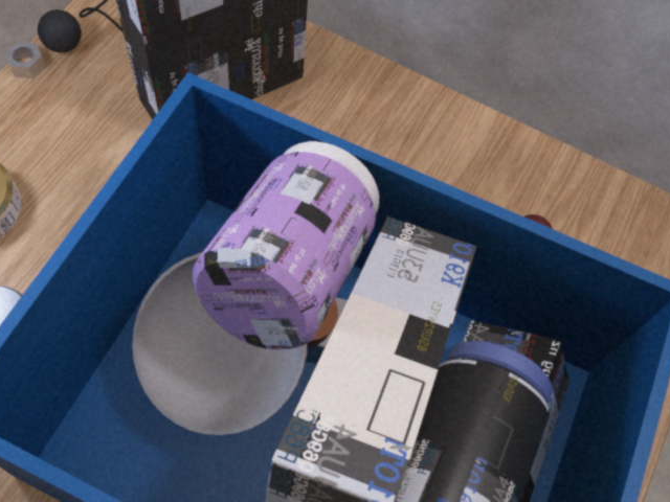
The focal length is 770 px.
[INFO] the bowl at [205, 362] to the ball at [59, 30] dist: 0.388m
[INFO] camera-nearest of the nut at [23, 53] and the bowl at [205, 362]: the bowl
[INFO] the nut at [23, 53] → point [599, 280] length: 0.604m
